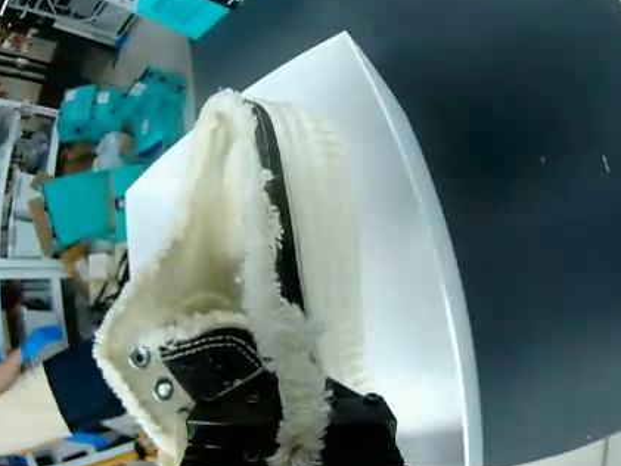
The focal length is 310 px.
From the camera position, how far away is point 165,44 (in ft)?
6.94

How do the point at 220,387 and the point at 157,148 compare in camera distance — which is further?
the point at 157,148

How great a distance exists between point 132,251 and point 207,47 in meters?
0.43

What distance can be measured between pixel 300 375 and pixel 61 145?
8.013ft

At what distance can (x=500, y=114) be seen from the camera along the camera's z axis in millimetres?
250

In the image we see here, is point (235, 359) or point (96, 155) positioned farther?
point (96, 155)

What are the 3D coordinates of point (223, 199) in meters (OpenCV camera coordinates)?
(-0.035, -0.014, 0.122)

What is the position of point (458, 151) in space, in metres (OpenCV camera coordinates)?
(0.143, -0.081, 0.273)

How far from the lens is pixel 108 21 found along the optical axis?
2536mm

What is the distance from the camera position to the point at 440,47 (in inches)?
11.23

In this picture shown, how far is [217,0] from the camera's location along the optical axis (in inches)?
17.74

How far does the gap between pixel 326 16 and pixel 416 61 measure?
0.16m

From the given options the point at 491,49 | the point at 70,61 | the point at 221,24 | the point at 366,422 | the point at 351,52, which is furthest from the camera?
the point at 70,61

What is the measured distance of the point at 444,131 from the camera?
281 mm

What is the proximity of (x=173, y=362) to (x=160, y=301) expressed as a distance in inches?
0.97

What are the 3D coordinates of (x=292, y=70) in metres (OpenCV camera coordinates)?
(-0.011, -0.119, 0.206)

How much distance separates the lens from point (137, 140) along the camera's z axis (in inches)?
64.27

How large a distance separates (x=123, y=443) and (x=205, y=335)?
2347 mm

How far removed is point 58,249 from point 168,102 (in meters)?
1.09

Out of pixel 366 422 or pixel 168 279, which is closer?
pixel 366 422

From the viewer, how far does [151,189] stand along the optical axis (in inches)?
11.97

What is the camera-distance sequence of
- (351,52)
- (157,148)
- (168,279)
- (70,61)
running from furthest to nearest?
(70,61) → (157,148) → (351,52) → (168,279)

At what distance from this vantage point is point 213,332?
0.09 m
